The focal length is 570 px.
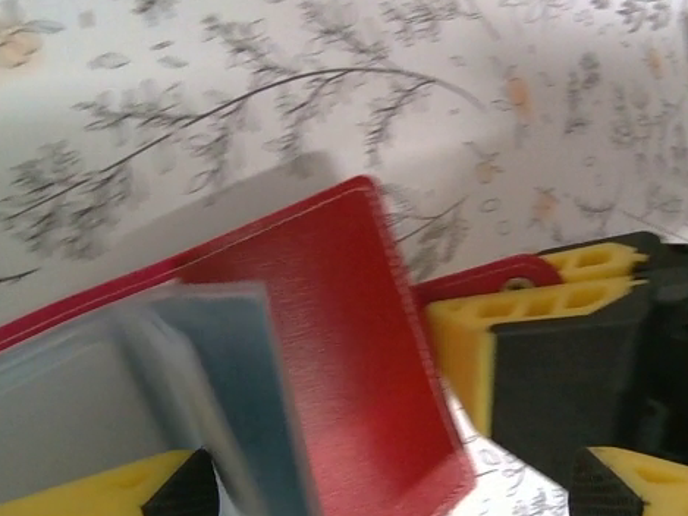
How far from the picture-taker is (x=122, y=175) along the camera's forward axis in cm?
13.4

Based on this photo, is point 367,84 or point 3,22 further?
point 367,84

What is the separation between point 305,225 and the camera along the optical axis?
0.459 ft

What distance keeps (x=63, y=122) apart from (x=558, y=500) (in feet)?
0.728

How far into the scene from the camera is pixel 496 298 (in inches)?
6.26

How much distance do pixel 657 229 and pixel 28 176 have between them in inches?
11.63

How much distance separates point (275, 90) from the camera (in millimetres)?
160

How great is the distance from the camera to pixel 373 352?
149 millimetres

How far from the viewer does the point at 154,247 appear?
13.7 centimetres

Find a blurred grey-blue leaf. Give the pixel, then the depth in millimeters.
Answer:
[223,412], 119 millimeters

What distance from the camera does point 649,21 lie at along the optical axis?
30.8 centimetres

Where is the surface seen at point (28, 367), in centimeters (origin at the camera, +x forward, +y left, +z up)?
(11.4, 6.1, -2.1)

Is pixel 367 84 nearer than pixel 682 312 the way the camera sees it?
No

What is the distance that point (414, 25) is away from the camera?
195mm

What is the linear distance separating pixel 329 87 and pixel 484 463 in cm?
14.1

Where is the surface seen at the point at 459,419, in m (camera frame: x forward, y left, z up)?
(0.192, -0.040, -0.055)

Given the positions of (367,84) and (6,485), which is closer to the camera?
(6,485)

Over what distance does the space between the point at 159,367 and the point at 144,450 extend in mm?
18
